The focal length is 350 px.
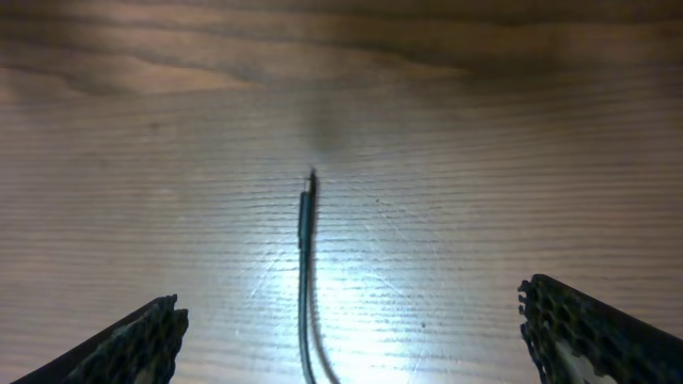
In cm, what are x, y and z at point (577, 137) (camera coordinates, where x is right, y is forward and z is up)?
(11.3, 16.2, 2.5)

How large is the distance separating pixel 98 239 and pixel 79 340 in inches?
2.78

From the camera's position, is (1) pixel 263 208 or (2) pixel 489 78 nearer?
(2) pixel 489 78

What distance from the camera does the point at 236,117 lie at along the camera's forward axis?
0.578 ft

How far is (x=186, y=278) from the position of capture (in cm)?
19.7

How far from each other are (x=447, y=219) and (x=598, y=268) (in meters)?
0.079

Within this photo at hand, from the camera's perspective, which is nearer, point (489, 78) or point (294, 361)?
point (489, 78)

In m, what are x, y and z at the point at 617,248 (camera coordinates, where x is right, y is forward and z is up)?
(0.138, 0.169, -0.029)

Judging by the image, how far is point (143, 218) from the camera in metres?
0.192

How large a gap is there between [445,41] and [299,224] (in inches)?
4.50

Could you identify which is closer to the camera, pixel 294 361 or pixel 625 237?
pixel 625 237

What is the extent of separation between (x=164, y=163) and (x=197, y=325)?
9.6cm

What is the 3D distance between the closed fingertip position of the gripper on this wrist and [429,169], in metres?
0.100

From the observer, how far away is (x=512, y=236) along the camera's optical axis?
17.3cm

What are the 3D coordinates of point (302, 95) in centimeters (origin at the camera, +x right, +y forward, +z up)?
(-1.8, 17.1, 4.7)

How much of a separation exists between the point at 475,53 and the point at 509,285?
0.382ft

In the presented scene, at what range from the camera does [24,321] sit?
0.215 m

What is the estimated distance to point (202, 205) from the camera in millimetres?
187

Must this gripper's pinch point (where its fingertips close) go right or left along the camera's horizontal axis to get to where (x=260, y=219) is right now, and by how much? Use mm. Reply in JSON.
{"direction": "left", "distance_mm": 41}

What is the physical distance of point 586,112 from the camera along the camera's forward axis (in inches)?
6.27

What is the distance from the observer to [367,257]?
0.183m

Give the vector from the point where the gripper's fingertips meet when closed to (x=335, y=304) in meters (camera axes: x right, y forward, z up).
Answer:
(-0.001, 0.095, -0.028)

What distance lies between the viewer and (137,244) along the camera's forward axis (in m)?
0.196

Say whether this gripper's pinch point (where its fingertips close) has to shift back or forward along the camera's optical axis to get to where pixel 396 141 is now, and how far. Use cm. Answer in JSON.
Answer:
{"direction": "forward", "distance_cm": 7.6}

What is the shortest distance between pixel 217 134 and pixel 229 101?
0.72 inches
